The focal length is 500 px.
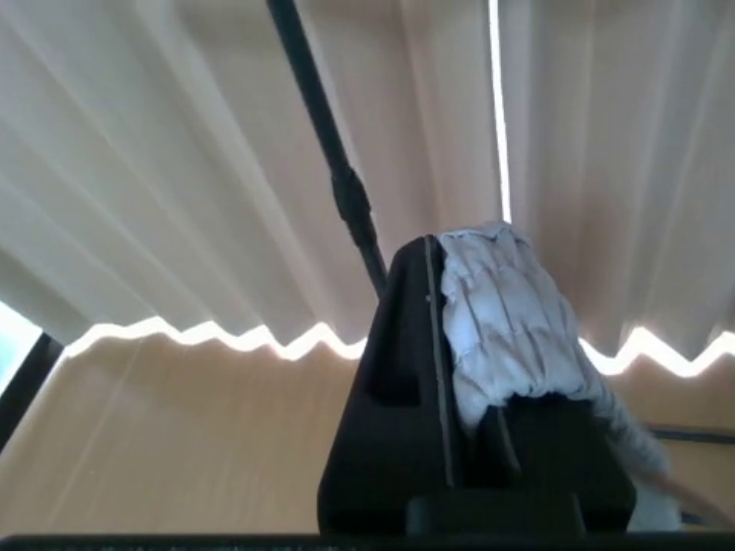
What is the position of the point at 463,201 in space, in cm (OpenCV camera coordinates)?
(16.7, -13.0, 85.5)

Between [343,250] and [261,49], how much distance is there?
1.465 ft

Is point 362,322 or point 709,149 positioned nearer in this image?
point 709,149

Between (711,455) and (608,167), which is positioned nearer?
(608,167)

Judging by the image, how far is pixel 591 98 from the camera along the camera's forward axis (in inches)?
25.90

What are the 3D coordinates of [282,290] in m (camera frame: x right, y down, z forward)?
(-0.213, 0.036, 1.288)

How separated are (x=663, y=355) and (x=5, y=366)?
173.9cm

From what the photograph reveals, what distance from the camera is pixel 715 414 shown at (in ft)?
3.451

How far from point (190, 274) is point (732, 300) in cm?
119.3

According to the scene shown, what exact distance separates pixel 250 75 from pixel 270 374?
89.2 cm

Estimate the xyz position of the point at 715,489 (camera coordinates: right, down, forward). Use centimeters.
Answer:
(72.4, 44.5, 96.8)

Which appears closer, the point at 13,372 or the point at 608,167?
the point at 608,167

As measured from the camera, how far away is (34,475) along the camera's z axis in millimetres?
1453

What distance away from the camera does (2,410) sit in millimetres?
1481

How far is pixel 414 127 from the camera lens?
2.501ft

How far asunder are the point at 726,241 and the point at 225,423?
49.00 inches

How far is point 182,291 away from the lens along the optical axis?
1.357 m

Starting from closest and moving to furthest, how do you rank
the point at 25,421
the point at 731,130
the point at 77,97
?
1. the point at 731,130
2. the point at 77,97
3. the point at 25,421

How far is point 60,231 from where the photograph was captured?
120.8 cm

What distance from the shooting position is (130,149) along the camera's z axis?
0.940 metres

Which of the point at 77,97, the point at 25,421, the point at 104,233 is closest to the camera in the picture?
the point at 77,97

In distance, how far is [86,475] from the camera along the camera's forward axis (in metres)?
1.406

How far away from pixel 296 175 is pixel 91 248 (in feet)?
2.053
